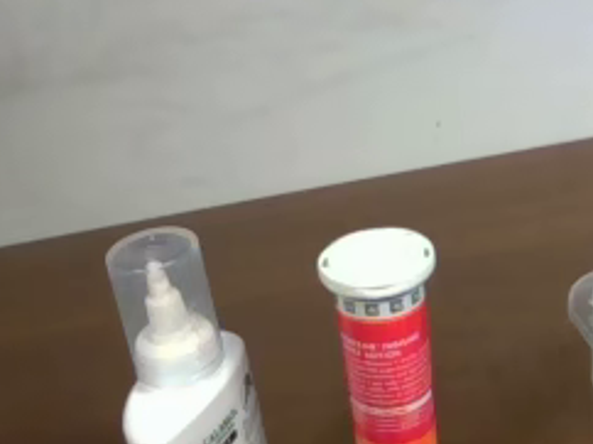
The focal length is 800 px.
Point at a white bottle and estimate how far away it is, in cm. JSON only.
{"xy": [192, 413], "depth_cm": 25.3}
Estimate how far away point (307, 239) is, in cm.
55.1
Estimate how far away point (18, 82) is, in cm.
57.3
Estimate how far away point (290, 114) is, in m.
0.59
